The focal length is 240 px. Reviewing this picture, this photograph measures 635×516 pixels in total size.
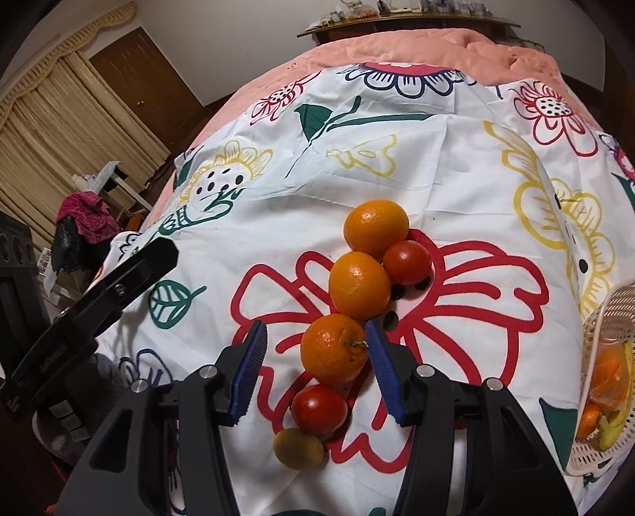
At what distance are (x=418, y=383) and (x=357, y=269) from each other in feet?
0.25

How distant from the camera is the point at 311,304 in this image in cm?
16.1

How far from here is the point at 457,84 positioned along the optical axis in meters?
0.24

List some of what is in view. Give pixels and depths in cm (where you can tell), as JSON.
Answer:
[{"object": "flowered cloth", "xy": [457, 167], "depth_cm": 16.0}, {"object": "small yellow-green fruit", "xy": [298, 447], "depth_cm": 10.2}, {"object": "white perforated basket", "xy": [607, 314]}]

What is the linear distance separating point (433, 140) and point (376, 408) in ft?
0.68

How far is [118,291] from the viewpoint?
0.09 metres

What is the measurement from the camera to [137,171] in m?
2.34

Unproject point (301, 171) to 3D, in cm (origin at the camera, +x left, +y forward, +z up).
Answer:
(1.3, 21.1, 8.2)

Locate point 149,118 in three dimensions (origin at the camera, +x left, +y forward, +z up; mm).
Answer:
(2217, 2272, 1913)

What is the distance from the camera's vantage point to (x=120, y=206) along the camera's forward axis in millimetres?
2049

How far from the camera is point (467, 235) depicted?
0.450ft

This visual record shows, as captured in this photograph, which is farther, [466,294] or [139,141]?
[139,141]

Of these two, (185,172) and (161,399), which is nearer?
(161,399)

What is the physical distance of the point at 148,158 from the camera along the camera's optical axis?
2.43 meters

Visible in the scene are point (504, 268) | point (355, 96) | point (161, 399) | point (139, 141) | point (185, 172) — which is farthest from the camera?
point (139, 141)

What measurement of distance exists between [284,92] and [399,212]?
1.578 ft

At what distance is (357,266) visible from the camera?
13.8 centimetres

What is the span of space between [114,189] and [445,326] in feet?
10.01
